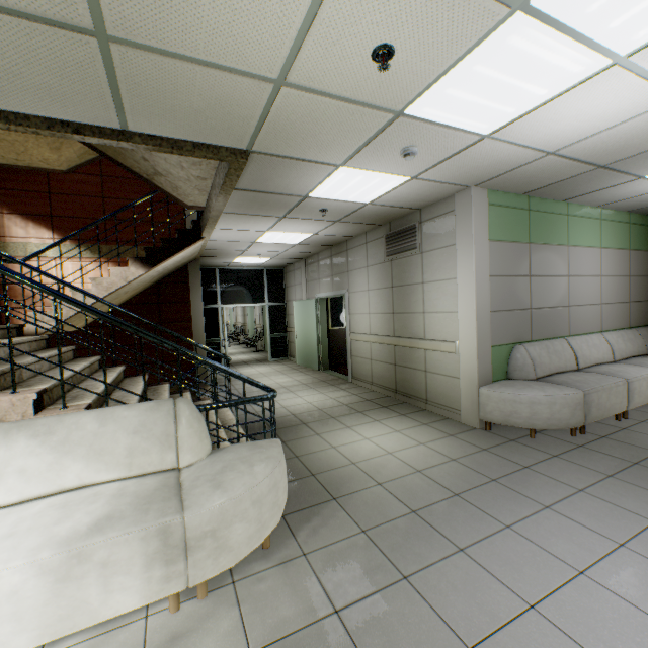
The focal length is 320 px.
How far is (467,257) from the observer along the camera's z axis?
4.46m

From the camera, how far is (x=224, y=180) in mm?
3531

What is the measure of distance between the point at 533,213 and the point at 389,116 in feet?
11.5

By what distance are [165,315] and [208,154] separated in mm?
6183

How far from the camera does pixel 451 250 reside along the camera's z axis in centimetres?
475

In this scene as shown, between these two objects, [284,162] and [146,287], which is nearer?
[284,162]

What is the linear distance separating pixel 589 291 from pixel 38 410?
7.62 metres

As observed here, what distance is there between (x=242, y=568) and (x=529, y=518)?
2238 millimetres

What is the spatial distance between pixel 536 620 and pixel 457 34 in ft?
10.9

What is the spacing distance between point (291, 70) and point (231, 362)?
10.4 metres

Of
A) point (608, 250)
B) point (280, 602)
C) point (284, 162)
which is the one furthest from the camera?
point (608, 250)

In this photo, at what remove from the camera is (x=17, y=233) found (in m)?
6.96

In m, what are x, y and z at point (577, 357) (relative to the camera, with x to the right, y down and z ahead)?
(3.95, 0.53, 5.04)

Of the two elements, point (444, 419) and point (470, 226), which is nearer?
point (470, 226)

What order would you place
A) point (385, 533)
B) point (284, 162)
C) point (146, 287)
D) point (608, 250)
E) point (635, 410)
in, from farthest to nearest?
point (146, 287)
point (608, 250)
point (635, 410)
point (284, 162)
point (385, 533)

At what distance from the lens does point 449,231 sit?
476 cm

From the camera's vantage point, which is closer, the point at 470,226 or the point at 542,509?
the point at 542,509

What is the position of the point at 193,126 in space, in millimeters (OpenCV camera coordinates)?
(-1056, -1607, 2631)

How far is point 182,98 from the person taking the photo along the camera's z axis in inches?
90.3

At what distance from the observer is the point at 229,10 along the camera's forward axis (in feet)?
5.39

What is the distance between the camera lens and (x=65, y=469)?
2.15 m

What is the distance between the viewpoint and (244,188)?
13.2ft

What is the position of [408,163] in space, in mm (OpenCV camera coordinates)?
(919, -1745, 3523)
